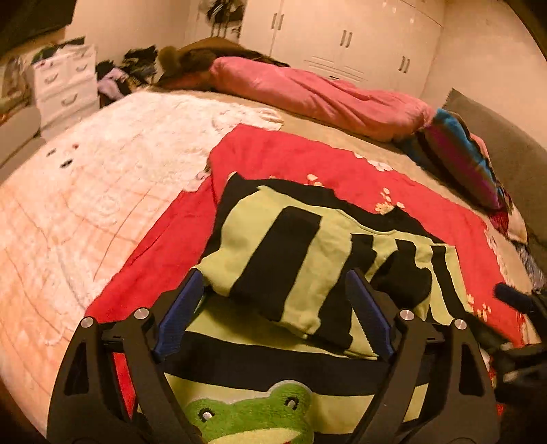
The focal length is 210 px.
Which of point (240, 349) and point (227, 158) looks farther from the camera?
point (227, 158)

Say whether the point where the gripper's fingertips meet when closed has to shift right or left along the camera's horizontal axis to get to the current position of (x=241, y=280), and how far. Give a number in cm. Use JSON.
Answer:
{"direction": "left", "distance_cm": 2.3}

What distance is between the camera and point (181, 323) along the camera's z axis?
0.258 feet

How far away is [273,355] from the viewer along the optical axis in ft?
0.50

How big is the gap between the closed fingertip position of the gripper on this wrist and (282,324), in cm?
4.9

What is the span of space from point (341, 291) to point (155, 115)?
61.9 centimetres

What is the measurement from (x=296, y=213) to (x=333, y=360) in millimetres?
152

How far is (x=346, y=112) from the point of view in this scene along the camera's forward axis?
655 mm

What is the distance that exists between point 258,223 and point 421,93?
307.0 cm

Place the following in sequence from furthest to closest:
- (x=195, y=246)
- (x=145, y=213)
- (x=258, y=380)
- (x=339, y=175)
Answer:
(x=339, y=175), (x=145, y=213), (x=195, y=246), (x=258, y=380)

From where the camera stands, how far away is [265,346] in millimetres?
156

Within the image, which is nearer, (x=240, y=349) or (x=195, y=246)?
(x=240, y=349)

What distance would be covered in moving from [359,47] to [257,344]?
2787 mm

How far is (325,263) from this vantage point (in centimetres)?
20.1

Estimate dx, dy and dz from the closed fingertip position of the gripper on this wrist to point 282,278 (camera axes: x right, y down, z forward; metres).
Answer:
(0.007, 0.015, 0.038)

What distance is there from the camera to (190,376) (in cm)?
11.9

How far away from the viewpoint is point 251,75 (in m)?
0.70

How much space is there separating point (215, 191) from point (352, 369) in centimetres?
26.5

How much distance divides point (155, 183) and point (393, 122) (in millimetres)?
789

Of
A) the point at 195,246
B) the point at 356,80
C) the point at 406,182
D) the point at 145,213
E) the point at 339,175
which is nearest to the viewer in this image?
the point at 195,246

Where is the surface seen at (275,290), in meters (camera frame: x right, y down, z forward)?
(0.001, 0.057, 0.158)

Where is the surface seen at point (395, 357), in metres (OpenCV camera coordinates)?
(0.041, 0.047, 0.050)

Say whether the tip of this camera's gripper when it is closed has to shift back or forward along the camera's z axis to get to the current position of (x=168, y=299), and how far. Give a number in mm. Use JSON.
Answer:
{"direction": "back", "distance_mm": 50}

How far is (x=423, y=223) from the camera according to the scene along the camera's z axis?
14.02 inches

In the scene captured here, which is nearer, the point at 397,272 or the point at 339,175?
the point at 397,272

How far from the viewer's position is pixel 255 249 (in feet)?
0.57

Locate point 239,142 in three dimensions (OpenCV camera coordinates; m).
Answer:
(-0.063, -0.141, 0.371)
